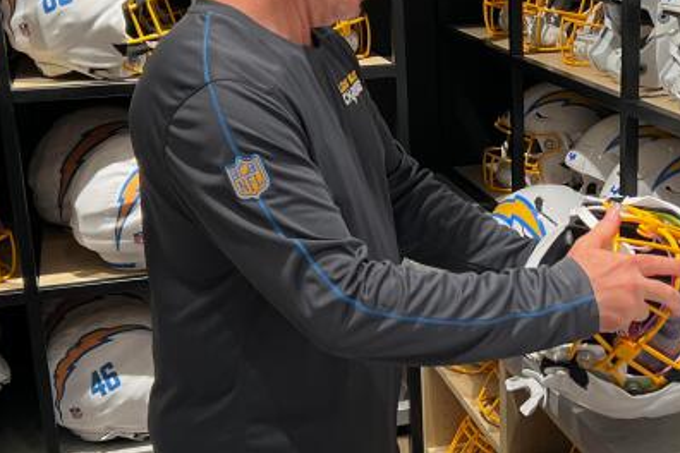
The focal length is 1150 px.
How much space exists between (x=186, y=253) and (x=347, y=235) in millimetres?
245

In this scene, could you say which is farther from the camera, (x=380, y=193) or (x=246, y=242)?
(x=380, y=193)

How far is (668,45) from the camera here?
200cm

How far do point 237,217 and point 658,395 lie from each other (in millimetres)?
651

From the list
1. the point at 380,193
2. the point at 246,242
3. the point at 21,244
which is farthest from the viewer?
the point at 21,244

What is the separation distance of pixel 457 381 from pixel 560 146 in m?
0.59

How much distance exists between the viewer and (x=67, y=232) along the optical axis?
302 cm

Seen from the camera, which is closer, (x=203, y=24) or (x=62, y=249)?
(x=203, y=24)

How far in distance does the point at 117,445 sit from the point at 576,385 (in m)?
1.50

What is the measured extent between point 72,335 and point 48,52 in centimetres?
67

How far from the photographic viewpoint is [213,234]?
1420mm

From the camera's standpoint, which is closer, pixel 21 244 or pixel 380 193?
pixel 380 193

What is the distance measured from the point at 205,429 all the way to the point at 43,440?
134cm

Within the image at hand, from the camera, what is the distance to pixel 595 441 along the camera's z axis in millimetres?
1729

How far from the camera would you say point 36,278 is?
2.65 m

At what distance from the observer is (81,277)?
2678mm

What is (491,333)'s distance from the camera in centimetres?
137

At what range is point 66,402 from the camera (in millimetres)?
2738

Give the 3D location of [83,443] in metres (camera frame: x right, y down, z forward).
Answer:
(-0.60, 0.51, 2.85)

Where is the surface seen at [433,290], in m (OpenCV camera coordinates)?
(0.11, 0.08, 1.38)

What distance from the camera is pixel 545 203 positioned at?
206 centimetres

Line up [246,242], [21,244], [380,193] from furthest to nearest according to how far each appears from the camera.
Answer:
[21,244] → [380,193] → [246,242]

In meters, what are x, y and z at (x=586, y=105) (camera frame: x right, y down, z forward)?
(0.58, -0.29, 2.65)
